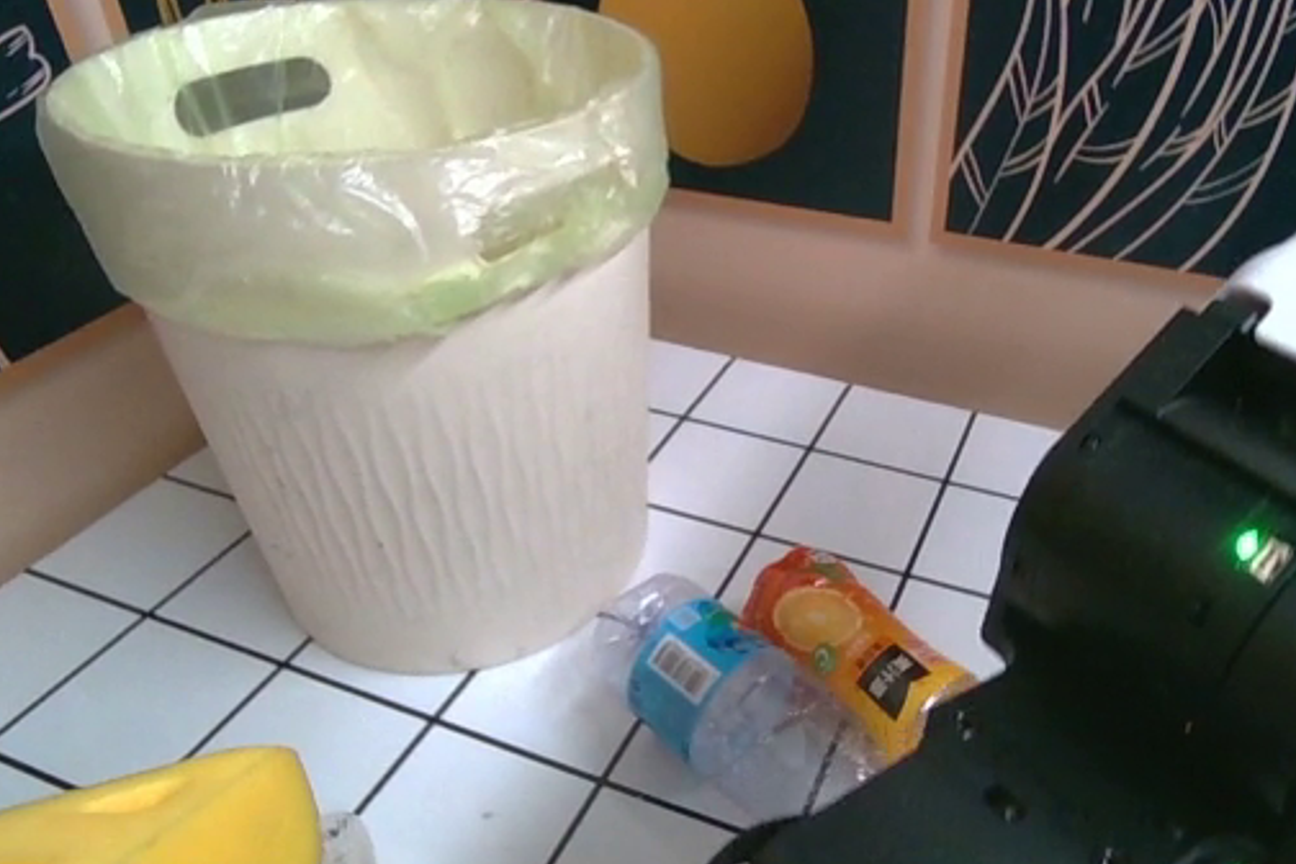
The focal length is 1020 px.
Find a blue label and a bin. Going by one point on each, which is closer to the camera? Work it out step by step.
Blue label: at (698, 644), depth: about 48.7 cm
Bin: at (374, 207), depth: about 37.3 cm
Depths: 37.3 < 48.7
Closer: bin
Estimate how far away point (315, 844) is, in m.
0.096
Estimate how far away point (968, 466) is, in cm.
72.1
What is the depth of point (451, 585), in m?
0.513
